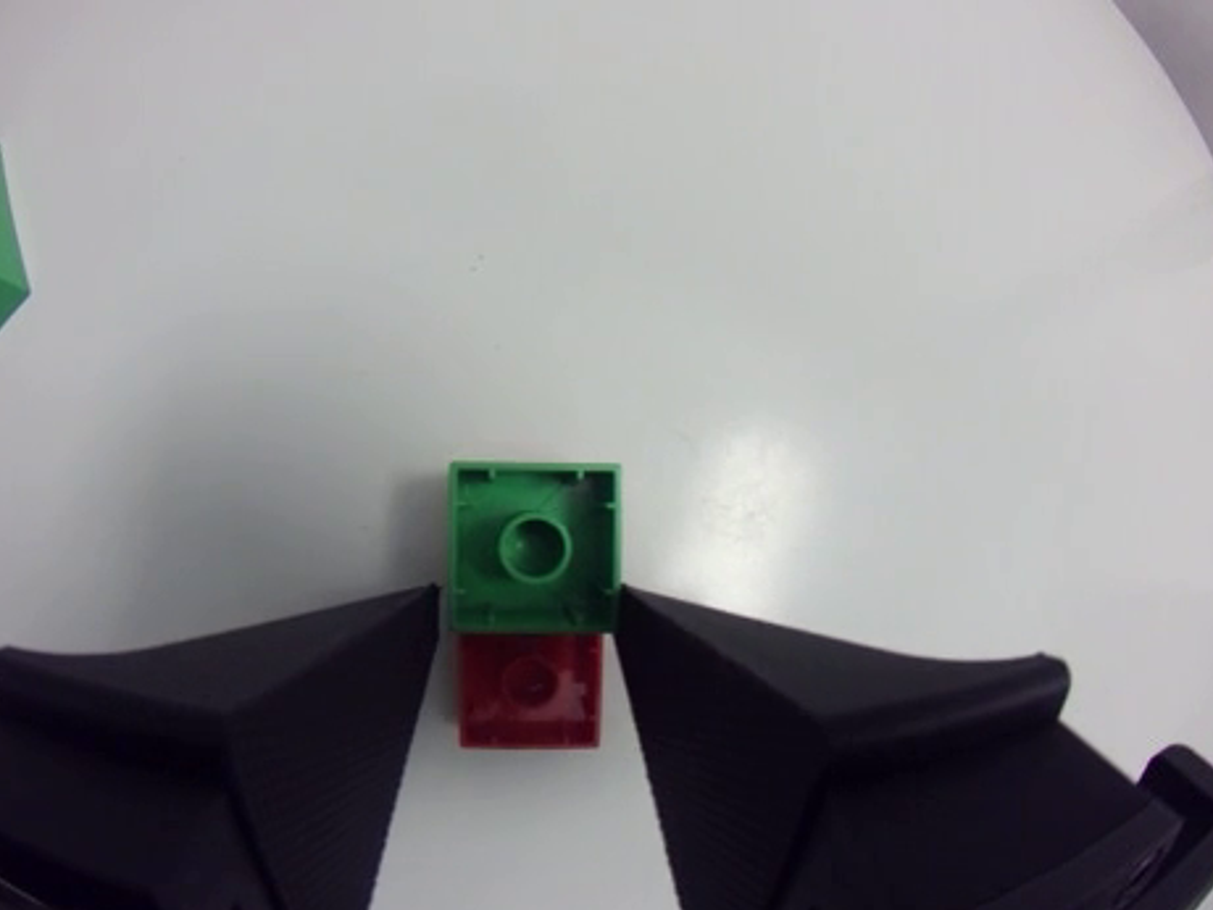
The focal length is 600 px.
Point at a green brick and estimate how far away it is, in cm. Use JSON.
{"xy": [532, 511], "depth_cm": 10.9}
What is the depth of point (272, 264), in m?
0.143
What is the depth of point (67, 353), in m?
0.139
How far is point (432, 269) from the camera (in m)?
0.145
